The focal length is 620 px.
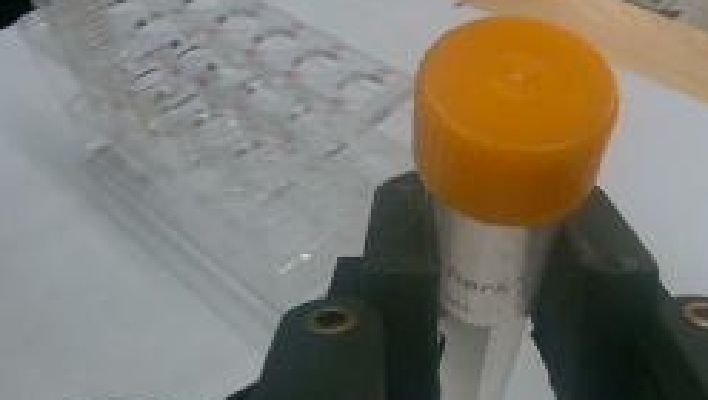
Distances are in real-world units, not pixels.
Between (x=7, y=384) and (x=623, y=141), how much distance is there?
0.942 feet

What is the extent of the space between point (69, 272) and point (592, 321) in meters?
0.255

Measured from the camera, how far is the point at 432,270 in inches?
2.96

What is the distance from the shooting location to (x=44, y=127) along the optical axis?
1.147ft

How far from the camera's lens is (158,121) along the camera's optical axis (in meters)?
0.235

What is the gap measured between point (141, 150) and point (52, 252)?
0.199 ft

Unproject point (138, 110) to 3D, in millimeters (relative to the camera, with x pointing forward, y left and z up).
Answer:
(241, 77, 32)

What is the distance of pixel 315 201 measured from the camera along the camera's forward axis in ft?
0.852

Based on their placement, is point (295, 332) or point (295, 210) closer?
point (295, 332)

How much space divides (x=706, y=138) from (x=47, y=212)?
1.050 feet

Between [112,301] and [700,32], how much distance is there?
38.4 centimetres

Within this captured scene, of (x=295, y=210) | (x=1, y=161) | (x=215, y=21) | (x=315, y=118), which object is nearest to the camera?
(x=315, y=118)

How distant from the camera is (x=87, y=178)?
31.9 centimetres

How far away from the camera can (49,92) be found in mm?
370

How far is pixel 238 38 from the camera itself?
0.262 m

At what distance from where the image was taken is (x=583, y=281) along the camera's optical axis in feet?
0.237

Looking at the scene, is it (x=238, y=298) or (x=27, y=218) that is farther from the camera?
(x=27, y=218)

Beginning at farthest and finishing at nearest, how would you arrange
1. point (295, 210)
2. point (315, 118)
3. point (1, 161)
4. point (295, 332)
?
point (1, 161) → point (295, 210) → point (315, 118) → point (295, 332)

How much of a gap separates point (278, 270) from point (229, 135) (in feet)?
0.165

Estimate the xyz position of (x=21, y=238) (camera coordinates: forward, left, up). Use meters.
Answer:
(0.296, 0.145, -0.018)

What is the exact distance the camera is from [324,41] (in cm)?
25.6

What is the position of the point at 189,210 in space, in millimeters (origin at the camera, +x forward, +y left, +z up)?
(290, 72, -5)

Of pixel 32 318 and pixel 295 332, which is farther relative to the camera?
pixel 32 318
